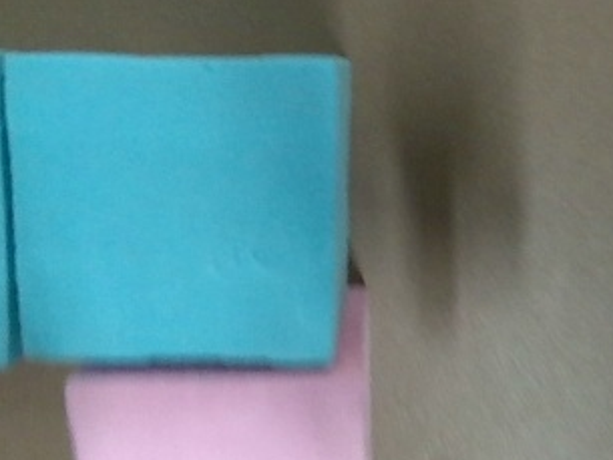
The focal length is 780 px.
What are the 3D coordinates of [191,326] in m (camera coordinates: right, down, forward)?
(-0.022, 0.018, 0.152)

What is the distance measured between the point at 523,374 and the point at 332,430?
7.7cm

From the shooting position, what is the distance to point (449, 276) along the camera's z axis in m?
0.207

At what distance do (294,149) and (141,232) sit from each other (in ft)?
0.108

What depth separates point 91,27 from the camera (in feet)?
0.663

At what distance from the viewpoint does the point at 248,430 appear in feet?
0.516

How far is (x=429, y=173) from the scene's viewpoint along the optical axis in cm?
20.2

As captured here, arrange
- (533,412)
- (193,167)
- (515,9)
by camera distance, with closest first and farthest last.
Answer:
(193,167) < (515,9) < (533,412)

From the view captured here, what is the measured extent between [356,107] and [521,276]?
6.3 cm

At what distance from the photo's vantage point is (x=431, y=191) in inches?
7.99

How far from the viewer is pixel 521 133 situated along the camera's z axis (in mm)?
198

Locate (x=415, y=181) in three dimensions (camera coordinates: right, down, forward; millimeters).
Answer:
(29, -13, 203)

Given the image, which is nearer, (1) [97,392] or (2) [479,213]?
(1) [97,392]

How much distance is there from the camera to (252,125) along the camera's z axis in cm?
14.4

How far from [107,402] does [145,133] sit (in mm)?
55

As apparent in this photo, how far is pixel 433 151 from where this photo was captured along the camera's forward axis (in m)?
0.201

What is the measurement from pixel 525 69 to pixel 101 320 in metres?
0.119

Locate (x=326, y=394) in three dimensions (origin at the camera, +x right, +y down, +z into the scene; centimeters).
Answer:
(0.4, 3.3, 15.5)

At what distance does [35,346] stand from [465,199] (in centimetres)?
11.0

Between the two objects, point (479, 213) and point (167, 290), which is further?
point (479, 213)

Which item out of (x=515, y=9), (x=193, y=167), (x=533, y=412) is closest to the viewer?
(x=193, y=167)

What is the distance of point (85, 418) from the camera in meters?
0.159

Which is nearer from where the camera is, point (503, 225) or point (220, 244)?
point (220, 244)
